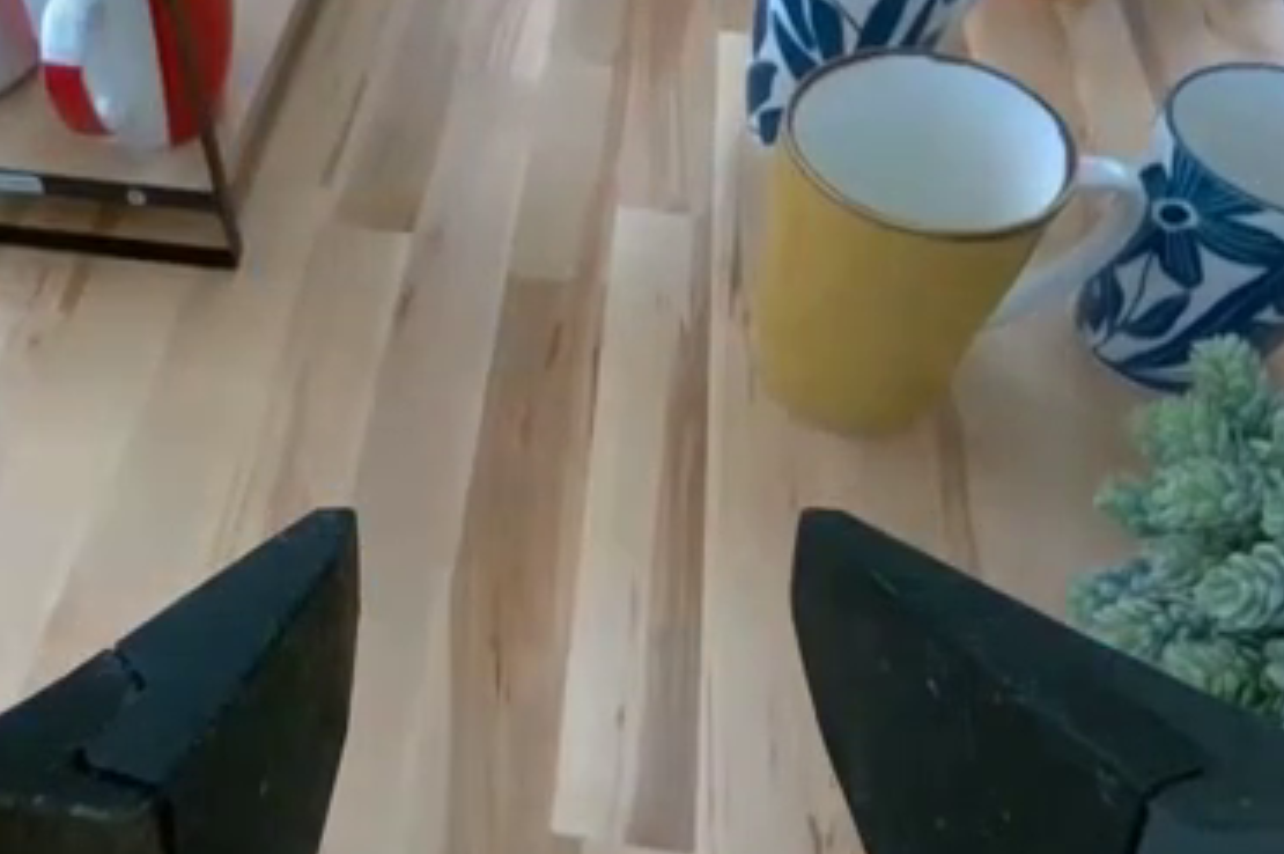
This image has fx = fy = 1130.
Which way along the image's horizontal axis does the yellow mug @ (924, 168) need to go to meet the blue-grey mug @ (1219, 275)? Reply with left or right. Format: JSON
Answer: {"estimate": "right"}
Does the yellow mug @ (924, 168) measure less than 4 inches in width? Format: JSON
Answer: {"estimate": false}
